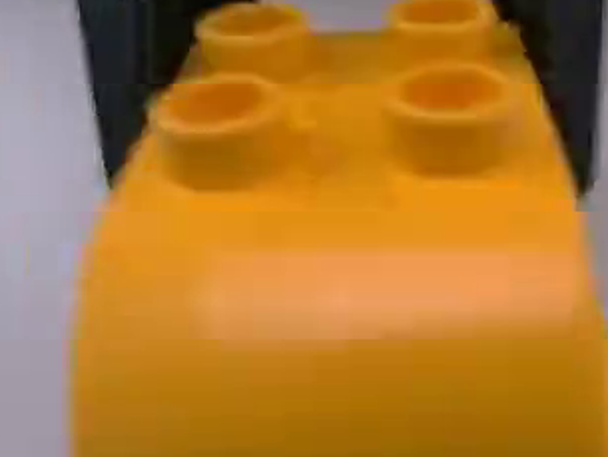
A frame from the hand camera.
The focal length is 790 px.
> depth from camera for the spot at <16, 194>
Tell me briefly.
About 7 in.
> depth from camera for the spot at <104, 60>
Tell me briefly.
I'd say 3 in.
> I need the depth offset of the spot at <18, 358> relative to the spot at <527, 84>, please. Tell me briefly.
Roughly 3 in farther from the camera.
> Given 2 in, is the spot at <28, 402> nearer the camera than that? (yes/no)
No.
> Judging from the image, how far is the spot at <527, 84> from the spot at <28, 402>? Tell me briefly.
Around 4 in, point to point.
> the depth at the spot at <300, 84>? Tell me briefly.
About 3 in from the camera.
> depth of the spot at <595, 218>
Tell me briefly.
Close to 6 in.
